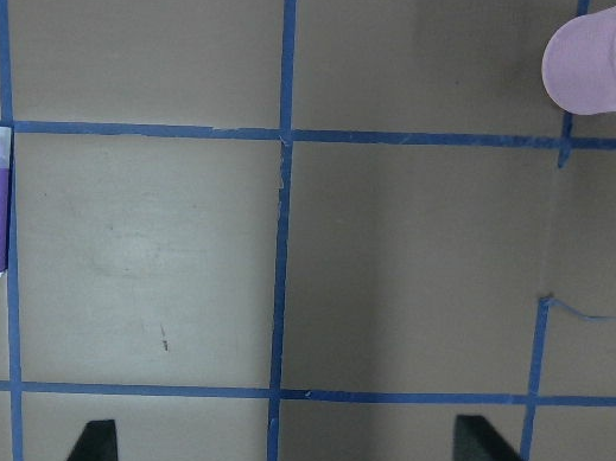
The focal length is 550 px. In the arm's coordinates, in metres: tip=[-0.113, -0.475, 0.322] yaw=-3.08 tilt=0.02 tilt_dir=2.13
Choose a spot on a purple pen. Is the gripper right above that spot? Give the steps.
Purple pen: at (0, 134)
Where the gripper would land: (253, 249)
Offset right in the picture ≈ -0.215 m
Offset up in the picture ≈ 0.105 m
Picture right, in the arm's axes = (cos(yaw), sin(yaw)) = (cos(-3.08), sin(-3.08)) = (-0.998, -0.062)
Picture up, in the arm's axes = (-sin(yaw), cos(yaw)) = (0.062, -0.998)
Move = offset right · picture right + offset up · picture up = -0.215 · (-0.998, -0.062) + 0.105 · (0.062, -0.998) = (0.221, -0.091) m
Target = tip + move = (-0.113, -0.475) + (0.221, -0.091) = (0.108, -0.566) m
Length of the move = √(0.221² + (-0.091)²) = 0.239 m
Lined up (within 0.02 m)? 0.239 ≥ 0.02, so no
